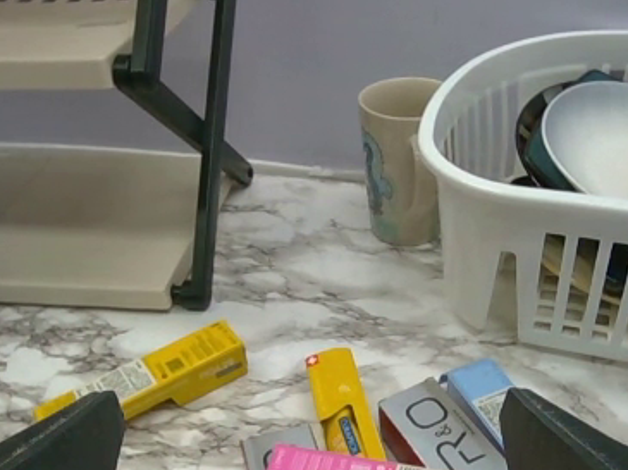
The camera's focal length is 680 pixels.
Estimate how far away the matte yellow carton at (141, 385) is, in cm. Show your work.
Actual span ≈ 3.9 cm
Edge pixels: (130, 362), (151, 407)
Span in pixels = √((151 − 130)² + (407 − 362)²) = 50 px
Distance from the camera = focal length × actual span ÷ span in pixels = 680 × 3.9 ÷ 50 = 53.0 cm
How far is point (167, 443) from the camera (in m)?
0.50
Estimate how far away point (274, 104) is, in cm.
77.7
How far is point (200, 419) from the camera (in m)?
0.52
